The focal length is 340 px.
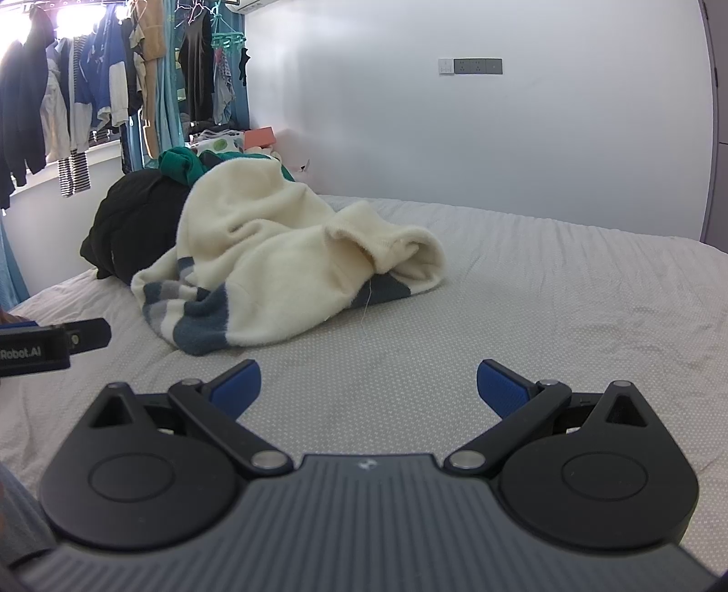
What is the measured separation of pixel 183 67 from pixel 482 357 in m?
2.231

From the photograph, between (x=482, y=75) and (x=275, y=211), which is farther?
(x=482, y=75)

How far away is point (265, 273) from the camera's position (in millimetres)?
443

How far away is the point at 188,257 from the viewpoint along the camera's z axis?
1.673 feet

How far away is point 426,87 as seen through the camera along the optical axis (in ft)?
5.068

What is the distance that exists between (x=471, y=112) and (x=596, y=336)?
1.494 metres

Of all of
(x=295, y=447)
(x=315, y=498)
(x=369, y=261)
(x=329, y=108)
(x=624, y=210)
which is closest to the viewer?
(x=315, y=498)

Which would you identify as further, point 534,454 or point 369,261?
point 369,261

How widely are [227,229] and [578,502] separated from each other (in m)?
0.564

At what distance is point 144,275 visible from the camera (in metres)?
0.476

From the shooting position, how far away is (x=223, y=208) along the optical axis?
0.544 metres

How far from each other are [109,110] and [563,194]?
221.5 centimetres

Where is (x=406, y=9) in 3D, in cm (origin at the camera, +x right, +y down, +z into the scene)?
(18.4, -151.5, 138.0)

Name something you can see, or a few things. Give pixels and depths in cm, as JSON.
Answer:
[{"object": "wall", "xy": [500, 136], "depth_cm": 146.3}, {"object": "sweater", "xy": [291, 264], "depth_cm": 44.4}]

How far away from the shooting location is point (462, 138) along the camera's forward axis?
156.8 cm

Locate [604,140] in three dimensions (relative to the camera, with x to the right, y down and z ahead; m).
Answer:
(1.088, -0.678, 1.193)

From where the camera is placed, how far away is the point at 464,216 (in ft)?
2.572

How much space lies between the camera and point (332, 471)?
0.177 ft
